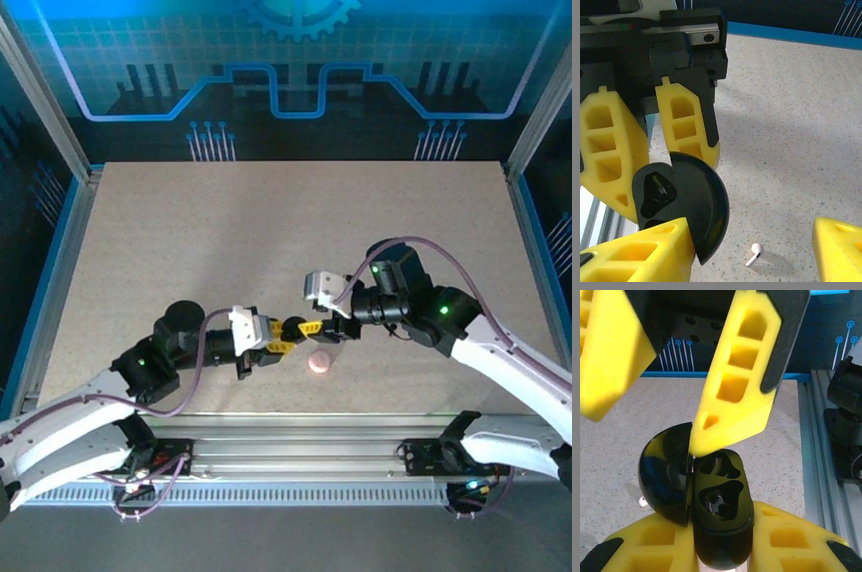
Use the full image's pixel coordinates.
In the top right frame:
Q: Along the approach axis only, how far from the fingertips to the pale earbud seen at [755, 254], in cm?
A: 13.9 centimetres
